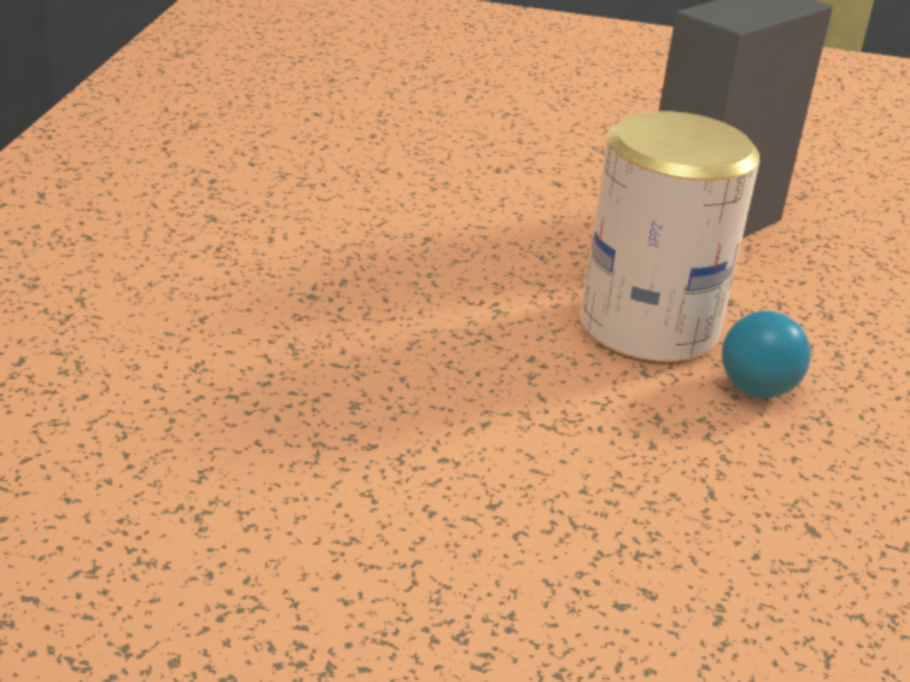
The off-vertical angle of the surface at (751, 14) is 90 degrees.
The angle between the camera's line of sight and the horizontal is 32 degrees.
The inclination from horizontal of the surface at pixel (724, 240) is 90 degrees.
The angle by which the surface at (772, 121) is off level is 90 degrees.
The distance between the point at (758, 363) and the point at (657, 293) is 5.9 cm.
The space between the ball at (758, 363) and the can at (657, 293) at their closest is 1.2 cm.
